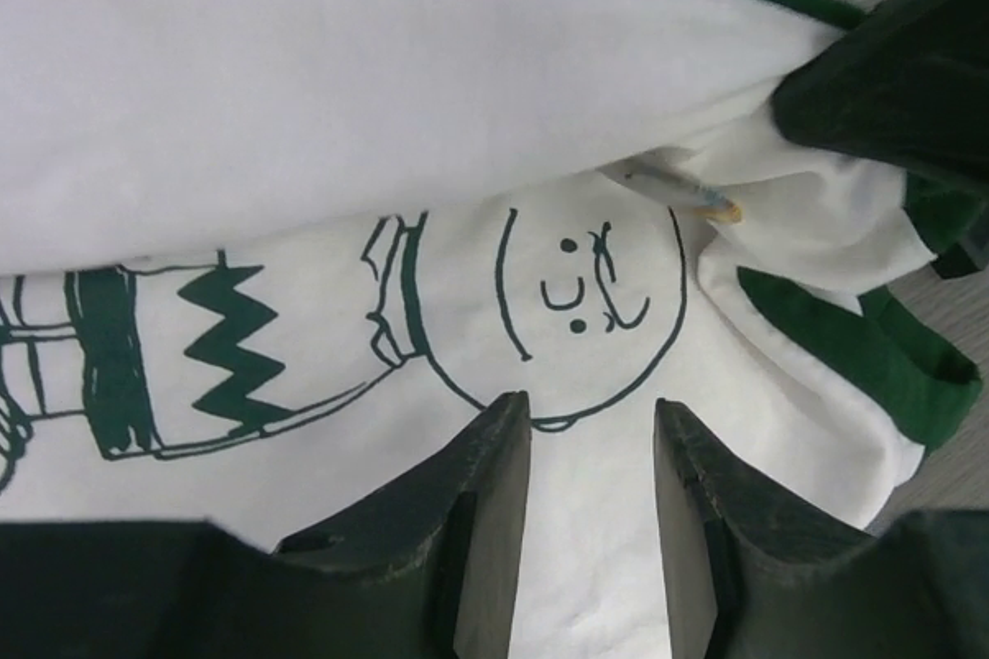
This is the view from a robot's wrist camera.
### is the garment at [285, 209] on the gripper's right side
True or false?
False.

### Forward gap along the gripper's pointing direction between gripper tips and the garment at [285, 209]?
About 0.046 m.

